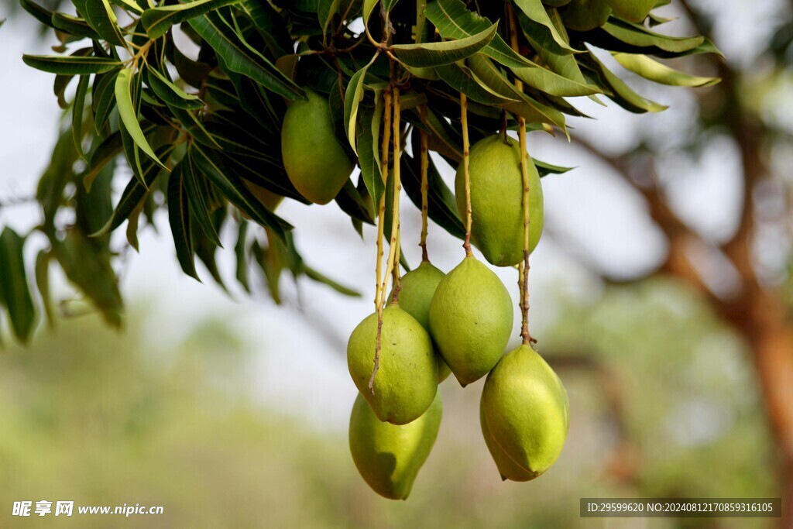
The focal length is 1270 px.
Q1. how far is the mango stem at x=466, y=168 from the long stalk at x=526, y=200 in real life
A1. I'd say 0.051 m.

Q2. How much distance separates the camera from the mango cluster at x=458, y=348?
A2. Depth: 0.889 m.

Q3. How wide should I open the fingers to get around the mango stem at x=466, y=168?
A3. roughly 0.005 m

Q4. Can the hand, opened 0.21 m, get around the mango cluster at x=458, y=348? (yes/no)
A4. yes

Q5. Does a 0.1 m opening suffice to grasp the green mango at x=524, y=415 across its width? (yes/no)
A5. yes

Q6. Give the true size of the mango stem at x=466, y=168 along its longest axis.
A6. That's around 0.119 m.

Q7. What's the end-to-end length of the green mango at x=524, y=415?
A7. Probably 0.097 m.

